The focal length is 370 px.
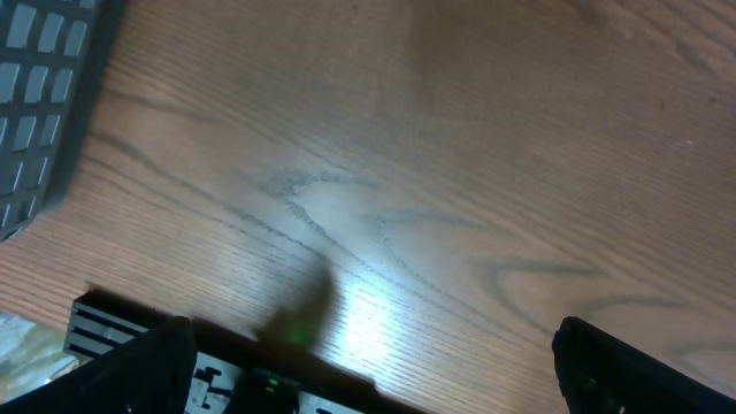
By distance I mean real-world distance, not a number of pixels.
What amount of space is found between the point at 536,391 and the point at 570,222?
176 mm

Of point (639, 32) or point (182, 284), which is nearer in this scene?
point (639, 32)

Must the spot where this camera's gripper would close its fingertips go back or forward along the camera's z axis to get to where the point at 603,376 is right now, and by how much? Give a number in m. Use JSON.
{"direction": "back", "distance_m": 0.023}

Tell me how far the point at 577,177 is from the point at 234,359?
0.357 m

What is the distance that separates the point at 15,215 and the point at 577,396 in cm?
39.3

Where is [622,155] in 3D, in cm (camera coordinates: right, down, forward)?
(21.4, -4.4, 31.5)

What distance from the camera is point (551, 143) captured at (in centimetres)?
31.6

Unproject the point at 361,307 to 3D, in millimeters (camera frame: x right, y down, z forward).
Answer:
(-9, 96, 359)

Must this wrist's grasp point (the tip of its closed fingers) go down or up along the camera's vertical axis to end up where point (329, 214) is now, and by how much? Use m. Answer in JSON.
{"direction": "up", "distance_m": 0.028}

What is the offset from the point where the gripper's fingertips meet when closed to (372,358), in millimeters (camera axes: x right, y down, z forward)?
(2, 116, 276)

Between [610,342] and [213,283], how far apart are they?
35.2 cm

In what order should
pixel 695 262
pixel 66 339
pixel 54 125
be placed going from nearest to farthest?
1. pixel 54 125
2. pixel 695 262
3. pixel 66 339

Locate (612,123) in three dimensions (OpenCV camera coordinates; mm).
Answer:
(202, -71, 309)

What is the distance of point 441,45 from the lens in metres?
0.302

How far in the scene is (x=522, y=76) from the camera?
305 millimetres

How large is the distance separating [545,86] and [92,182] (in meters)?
0.411

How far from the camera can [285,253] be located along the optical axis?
0.350 m

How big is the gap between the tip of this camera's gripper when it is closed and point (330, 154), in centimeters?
24.8

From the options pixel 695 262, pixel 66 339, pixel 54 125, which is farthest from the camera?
pixel 66 339

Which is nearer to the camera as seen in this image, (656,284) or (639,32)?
(639,32)

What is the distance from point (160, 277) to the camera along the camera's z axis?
0.362 m

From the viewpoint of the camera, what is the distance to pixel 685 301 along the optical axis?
0.341 m

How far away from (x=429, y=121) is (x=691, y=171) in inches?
8.98

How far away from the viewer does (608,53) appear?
297 mm

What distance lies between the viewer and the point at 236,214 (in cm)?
34.4

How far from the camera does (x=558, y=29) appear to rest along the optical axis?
0.295m
